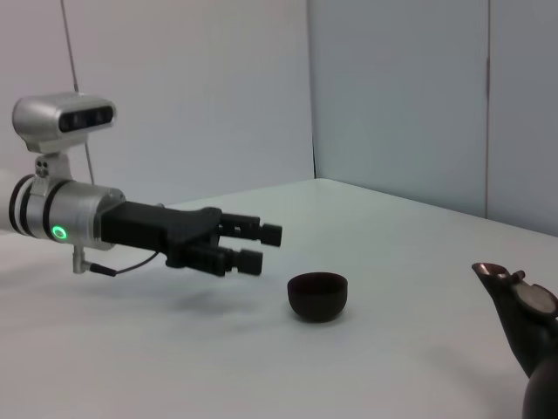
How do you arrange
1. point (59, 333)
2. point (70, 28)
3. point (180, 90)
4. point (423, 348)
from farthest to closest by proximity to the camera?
point (180, 90) > point (70, 28) > point (59, 333) > point (423, 348)

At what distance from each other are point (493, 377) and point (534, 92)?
37.0 cm

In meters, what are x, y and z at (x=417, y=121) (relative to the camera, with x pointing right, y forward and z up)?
(0.188, 0.754, 0.127)

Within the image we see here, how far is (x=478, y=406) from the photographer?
0.32m

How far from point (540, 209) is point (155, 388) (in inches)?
18.83

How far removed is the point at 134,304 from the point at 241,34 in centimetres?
53.0

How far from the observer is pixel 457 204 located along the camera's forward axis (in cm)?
72.6

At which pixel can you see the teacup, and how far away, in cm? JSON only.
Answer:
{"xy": [318, 295], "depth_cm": 42.2}

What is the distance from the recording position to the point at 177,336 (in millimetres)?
430

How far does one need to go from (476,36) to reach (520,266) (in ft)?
0.95

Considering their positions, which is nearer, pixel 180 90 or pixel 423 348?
pixel 423 348

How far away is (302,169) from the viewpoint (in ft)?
3.22

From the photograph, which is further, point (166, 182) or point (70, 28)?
point (166, 182)

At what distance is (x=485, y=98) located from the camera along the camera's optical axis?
0.65m

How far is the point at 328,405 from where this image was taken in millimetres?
330

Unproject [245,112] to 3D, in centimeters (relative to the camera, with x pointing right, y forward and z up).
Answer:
(-6.7, 89.9, 16.8)

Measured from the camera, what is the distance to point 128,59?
792 mm

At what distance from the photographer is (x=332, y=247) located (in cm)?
61.6
